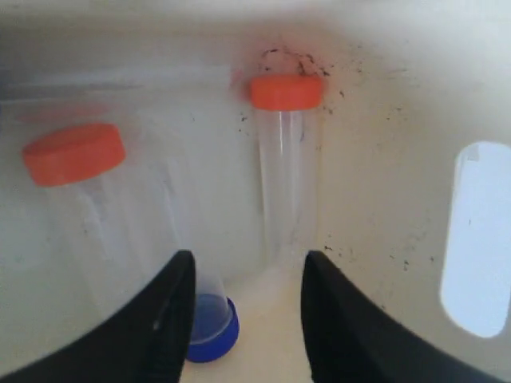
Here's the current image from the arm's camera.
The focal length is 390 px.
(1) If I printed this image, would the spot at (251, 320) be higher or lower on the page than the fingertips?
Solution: In the image, the spot at (251, 320) appears lower than the fingertips.
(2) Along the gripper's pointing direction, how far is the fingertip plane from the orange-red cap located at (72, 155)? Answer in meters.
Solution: Something like 0.037m.
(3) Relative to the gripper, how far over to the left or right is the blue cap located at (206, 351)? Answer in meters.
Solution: For the blue cap located at (206, 351): 0.022m left.
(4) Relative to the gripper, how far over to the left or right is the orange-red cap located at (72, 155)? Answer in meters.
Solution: Looks like 0.065m left.
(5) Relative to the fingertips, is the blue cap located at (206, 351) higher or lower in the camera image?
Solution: The blue cap located at (206, 351) is lower in the camera image.
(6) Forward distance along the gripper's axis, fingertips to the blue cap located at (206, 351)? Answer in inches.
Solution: 1.8in from the fingertips.
